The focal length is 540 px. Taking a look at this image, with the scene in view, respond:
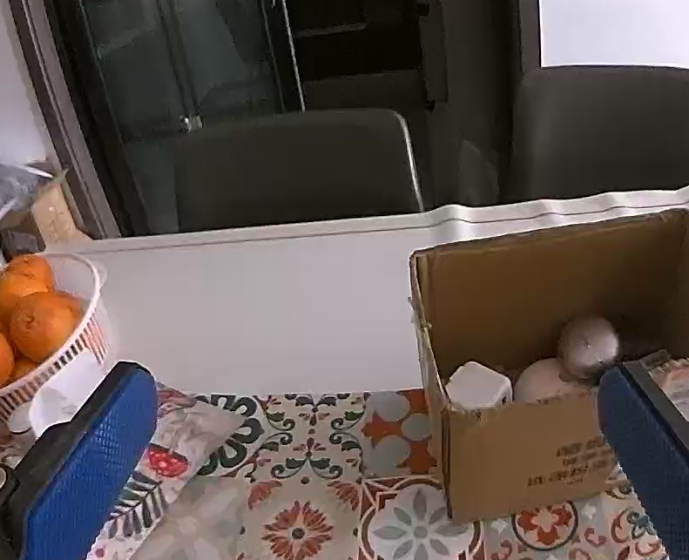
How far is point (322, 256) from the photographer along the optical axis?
658 mm

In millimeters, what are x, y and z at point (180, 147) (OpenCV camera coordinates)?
(-252, -196, 773)

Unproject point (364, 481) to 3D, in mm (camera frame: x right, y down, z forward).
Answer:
(14, 162, 410)

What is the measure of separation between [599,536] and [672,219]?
0.251 m

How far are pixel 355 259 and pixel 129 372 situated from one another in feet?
1.772

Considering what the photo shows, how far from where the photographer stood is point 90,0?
137.8 centimetres

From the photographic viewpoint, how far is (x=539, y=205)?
669 millimetres

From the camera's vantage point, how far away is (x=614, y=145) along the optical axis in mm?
778

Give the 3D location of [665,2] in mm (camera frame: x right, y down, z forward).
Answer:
(909, -765, 1164)

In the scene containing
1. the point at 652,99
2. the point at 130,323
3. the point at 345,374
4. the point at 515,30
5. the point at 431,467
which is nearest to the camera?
the point at 431,467

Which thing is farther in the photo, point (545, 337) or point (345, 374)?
point (345, 374)

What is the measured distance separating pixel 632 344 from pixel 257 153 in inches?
21.92

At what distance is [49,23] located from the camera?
1.393m

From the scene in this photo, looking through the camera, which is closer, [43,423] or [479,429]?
[479,429]

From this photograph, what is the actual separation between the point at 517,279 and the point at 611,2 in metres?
1.244

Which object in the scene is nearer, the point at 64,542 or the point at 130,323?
the point at 64,542

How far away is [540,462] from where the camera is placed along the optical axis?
303 mm

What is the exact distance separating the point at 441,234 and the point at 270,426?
0.325m

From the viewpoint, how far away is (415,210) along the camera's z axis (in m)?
0.731

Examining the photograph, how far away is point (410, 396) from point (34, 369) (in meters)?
0.358

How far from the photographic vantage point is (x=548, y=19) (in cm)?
124.2

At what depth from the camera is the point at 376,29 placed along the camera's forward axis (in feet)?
9.850

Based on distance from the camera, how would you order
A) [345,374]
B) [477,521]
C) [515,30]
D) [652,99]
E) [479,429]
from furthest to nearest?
[515,30] → [652,99] → [345,374] → [477,521] → [479,429]
